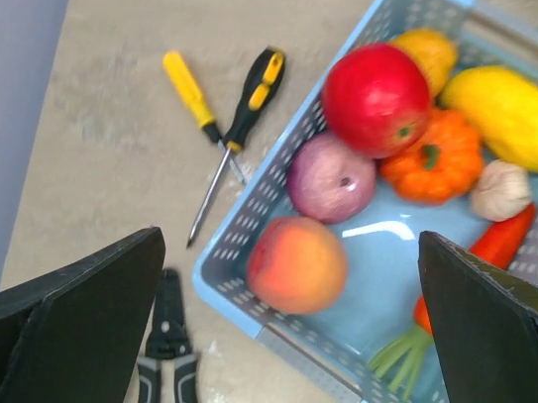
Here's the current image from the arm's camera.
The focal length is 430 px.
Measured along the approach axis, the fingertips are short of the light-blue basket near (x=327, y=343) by four centimetres.
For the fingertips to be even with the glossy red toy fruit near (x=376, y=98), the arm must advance fourteen centimetres.
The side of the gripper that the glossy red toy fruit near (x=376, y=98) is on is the right.
